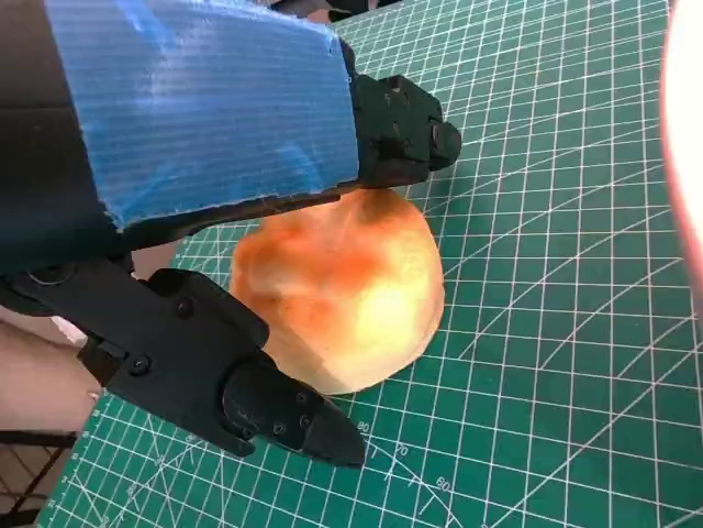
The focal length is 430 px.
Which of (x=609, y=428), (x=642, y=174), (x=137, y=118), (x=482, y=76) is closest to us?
(x=137, y=118)

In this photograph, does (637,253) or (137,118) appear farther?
(637,253)

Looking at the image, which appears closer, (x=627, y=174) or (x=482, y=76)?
(x=627, y=174)

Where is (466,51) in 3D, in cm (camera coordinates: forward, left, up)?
(22.3, -6.1, 11.2)

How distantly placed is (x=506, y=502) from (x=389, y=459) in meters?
0.04

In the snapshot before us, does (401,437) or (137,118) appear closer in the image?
(137,118)

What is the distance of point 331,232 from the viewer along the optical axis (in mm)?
129

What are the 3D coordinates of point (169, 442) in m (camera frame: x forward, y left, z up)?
(0.176, 0.074, -0.072)

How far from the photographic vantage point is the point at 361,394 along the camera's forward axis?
0.494 feet

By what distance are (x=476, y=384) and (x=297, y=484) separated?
0.07 meters

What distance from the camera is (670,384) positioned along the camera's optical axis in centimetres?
11.4

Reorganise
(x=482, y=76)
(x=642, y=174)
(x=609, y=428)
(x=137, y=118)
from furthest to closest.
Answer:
(x=482, y=76) > (x=642, y=174) > (x=609, y=428) > (x=137, y=118)

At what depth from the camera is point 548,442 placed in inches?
4.69

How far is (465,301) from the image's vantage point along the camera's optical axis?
0.498 feet

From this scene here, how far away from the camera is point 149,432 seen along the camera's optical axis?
0.602 ft

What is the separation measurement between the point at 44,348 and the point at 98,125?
76.0cm

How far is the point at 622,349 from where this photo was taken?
0.12 m

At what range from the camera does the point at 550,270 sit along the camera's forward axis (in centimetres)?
14.4

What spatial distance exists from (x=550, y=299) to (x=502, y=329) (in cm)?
1.8

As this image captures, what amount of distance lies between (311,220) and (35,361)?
2.290 ft

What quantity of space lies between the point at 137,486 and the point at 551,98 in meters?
0.23

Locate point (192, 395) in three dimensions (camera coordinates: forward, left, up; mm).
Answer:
(83, 30, -25)

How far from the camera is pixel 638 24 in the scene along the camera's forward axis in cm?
18.2
